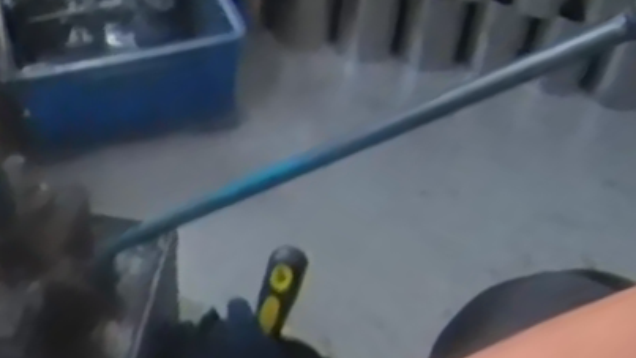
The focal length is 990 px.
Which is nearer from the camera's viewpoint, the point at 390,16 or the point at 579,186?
the point at 579,186

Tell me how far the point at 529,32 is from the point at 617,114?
16.2cm

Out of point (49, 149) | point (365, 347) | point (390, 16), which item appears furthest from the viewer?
point (390, 16)

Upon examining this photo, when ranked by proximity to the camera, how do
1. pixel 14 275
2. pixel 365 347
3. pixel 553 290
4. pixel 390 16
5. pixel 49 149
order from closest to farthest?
pixel 553 290 → pixel 14 275 → pixel 365 347 → pixel 49 149 → pixel 390 16

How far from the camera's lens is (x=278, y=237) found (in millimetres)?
1242

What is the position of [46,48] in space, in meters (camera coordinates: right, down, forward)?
(-0.367, -0.177, 1.335)

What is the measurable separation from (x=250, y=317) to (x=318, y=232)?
0.40 metres

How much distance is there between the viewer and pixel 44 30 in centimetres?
132.7

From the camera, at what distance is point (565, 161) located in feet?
4.26

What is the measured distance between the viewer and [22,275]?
70.2 centimetres

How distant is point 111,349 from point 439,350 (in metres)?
0.28

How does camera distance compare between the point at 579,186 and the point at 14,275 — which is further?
the point at 579,186

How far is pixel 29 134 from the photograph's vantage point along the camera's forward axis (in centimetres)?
120.7

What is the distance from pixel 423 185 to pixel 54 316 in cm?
63.6

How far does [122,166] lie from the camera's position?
128.0 centimetres

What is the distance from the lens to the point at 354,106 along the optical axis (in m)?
1.36

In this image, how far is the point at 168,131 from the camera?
128.9 centimetres

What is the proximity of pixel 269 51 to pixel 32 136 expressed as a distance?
360 mm

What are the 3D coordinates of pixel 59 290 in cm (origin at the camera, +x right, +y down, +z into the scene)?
(-18.9, 8.2, 71.5)

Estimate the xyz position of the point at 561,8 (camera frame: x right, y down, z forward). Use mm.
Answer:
(323, -227, 1343)

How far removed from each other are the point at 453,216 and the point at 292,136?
0.790 feet

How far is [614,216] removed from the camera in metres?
1.26
